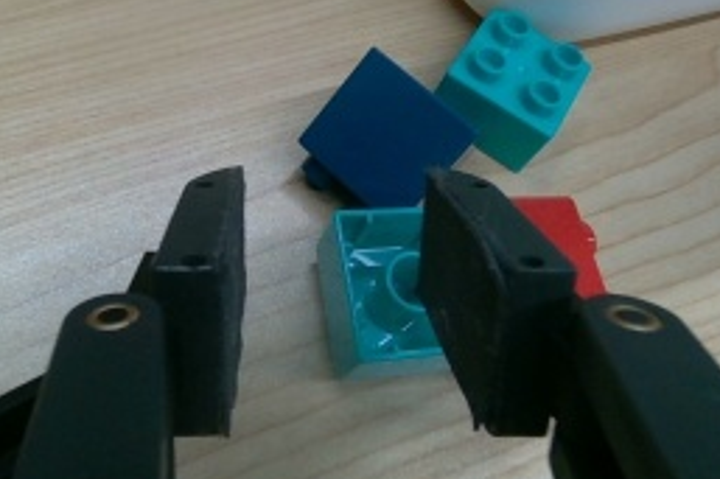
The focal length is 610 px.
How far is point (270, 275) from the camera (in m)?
0.144
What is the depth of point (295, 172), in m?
0.158
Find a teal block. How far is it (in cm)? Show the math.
Pixel: (516, 77)
Edges: (476, 139), (545, 37)
Size in the image = sqrt((545 - 476)^2 + (139 - 37)^2) = 123 px
True size ≈ 3.4 cm
Depth = focal length * true size / size in the image = 610 * 3.4 / 123 = 16.9 cm
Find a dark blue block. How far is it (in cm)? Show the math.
Pixel: (385, 133)
Edges: (344, 190), (425, 90)
Size in the image = sqrt((425 - 344)^2 + (190 - 90)^2) = 129 px
True size ≈ 2.9 cm
Depth = focal length * true size / size in the image = 610 * 2.9 / 129 = 13.7 cm
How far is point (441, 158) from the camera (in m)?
0.136
